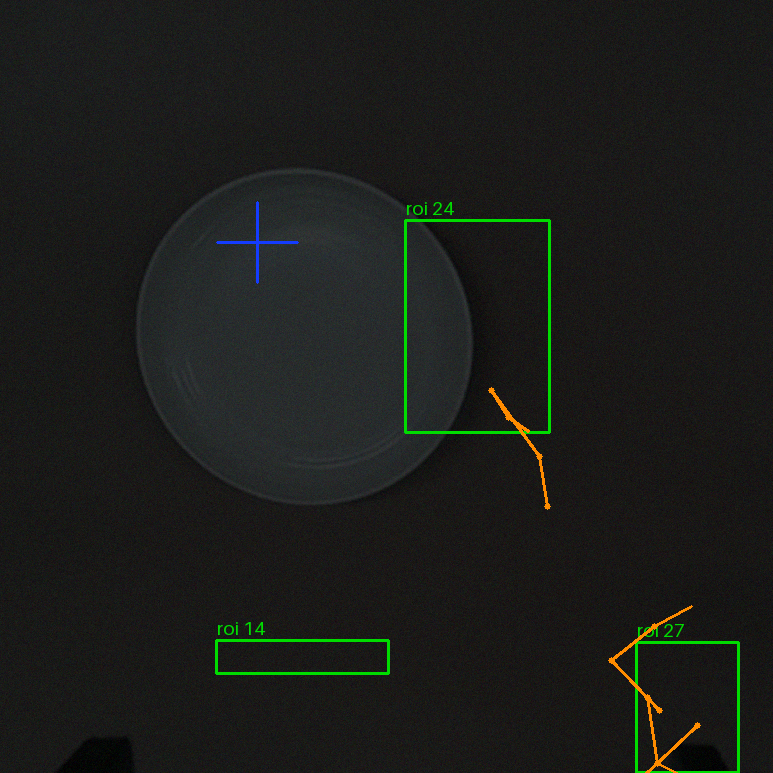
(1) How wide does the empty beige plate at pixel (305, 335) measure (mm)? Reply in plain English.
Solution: The true width of the empty beige plate at pixel (305, 335) is 202 millimeters.
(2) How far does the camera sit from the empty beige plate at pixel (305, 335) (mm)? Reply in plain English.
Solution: Looking through the camera, the empty beige plate at pixel (305, 335) is about 552 millimeters away.
